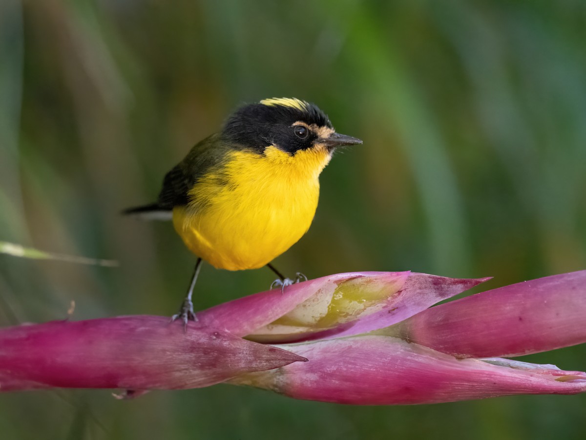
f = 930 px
Would the surface at [273, 13] be farther from the viewpoint than the bird at [248, 187]? Write 1 for yes and 0 for no.
1
Find the depth of the surface at [424, 360]. Reply in plain English.
172 mm from the camera.
The surface at [156, 84] or the surface at [236, 143]: which one is nearer the camera? Reply in plain English.
Looks like the surface at [236, 143].
